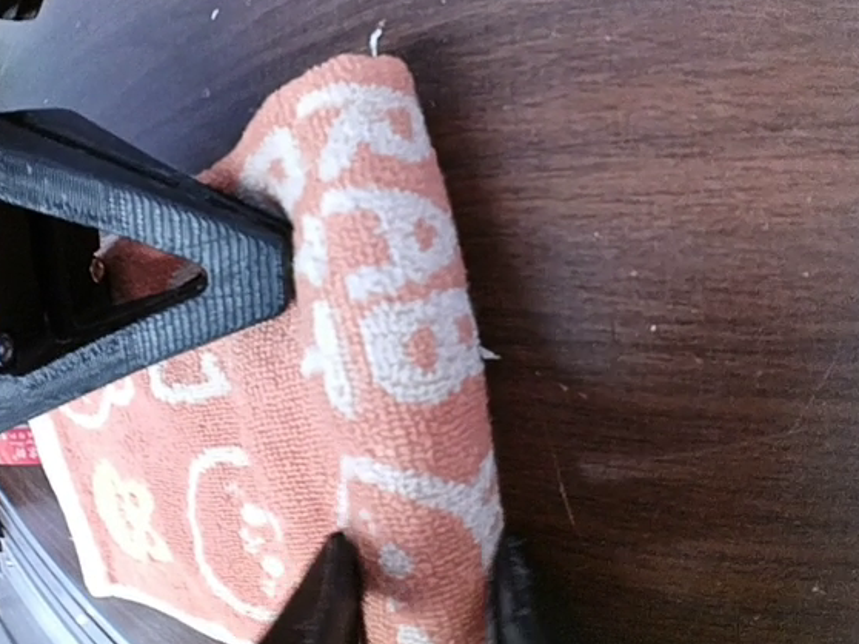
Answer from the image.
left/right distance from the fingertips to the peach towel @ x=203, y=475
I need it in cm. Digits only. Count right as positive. -5.6
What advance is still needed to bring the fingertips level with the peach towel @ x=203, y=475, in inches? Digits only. 1.1
